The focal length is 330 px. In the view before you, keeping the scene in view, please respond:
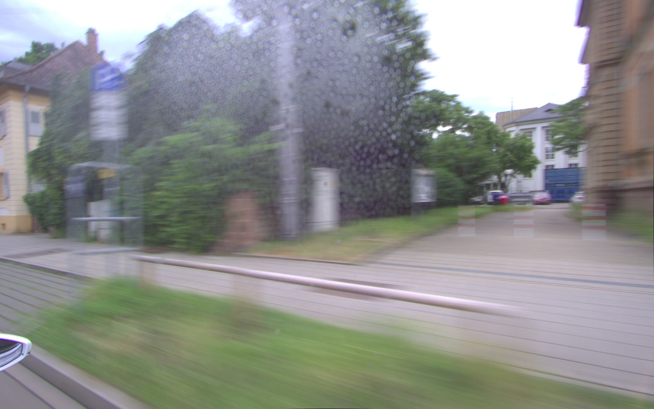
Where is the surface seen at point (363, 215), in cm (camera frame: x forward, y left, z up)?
(1458, -159, -20)

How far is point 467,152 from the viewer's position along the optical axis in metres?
28.4

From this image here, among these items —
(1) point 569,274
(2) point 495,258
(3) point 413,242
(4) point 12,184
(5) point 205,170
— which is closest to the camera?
(1) point 569,274

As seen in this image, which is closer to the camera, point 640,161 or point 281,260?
point 281,260

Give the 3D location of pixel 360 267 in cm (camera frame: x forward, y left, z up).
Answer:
(672, -66, -108)

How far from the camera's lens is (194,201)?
354 inches

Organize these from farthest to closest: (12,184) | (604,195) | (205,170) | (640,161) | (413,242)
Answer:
(12,184) → (604,195) → (640,161) → (413,242) → (205,170)

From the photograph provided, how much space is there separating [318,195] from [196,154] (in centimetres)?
381

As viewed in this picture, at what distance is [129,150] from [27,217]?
11.1 metres

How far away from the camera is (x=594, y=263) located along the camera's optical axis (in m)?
6.28

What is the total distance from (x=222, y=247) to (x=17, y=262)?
5268 millimetres

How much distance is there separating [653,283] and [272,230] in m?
8.35

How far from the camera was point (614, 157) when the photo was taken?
14.0 m

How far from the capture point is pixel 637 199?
471 inches

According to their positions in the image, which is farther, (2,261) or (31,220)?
(31,220)

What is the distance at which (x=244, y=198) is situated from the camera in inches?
342

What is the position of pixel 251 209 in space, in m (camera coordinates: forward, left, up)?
(8.86, 2.02, 0.02)

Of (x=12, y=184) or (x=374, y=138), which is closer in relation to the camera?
(x=374, y=138)

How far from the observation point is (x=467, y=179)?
91.3 ft

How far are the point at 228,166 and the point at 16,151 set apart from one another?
16102 mm

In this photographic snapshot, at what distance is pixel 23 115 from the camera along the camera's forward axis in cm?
1767

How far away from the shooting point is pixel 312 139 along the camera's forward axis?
1138 centimetres

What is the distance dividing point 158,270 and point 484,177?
29443 mm
